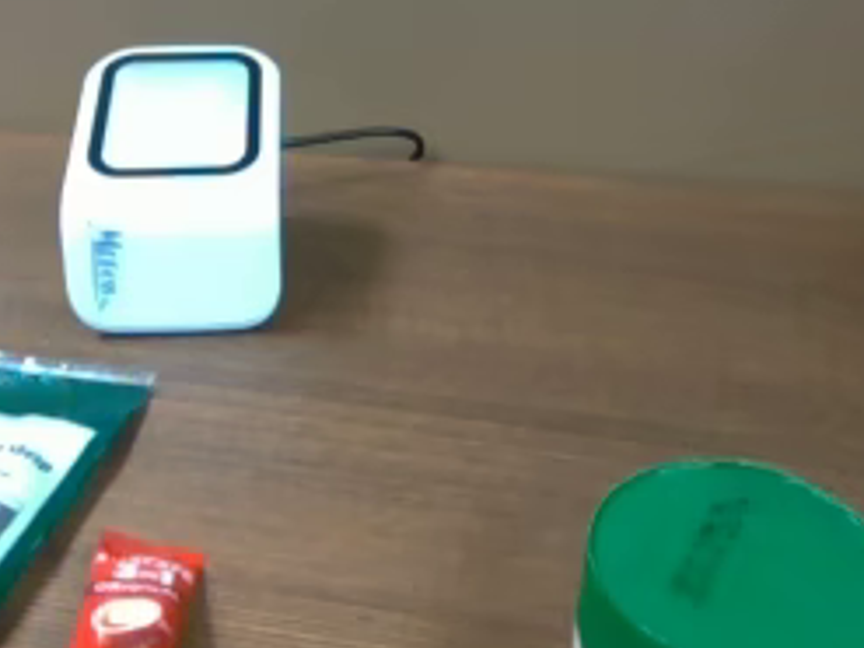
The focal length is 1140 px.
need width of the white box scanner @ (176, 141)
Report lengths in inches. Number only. 3.5
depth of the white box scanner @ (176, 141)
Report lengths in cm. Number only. 47.8
